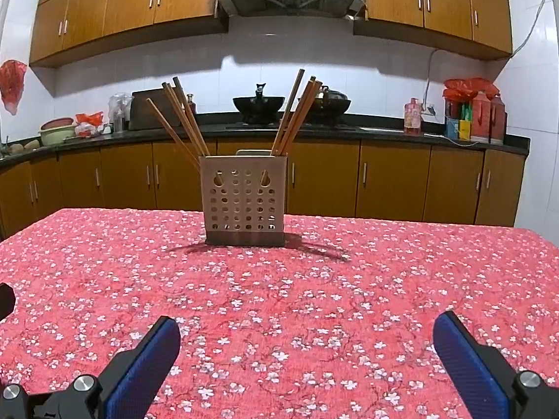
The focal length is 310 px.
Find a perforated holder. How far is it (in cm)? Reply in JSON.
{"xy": [243, 188], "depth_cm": 45.5}
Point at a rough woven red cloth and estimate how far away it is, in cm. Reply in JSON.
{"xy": [309, 386], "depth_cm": 23.0}
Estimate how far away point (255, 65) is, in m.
1.92
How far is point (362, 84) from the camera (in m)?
2.00
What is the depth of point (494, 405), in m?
0.06
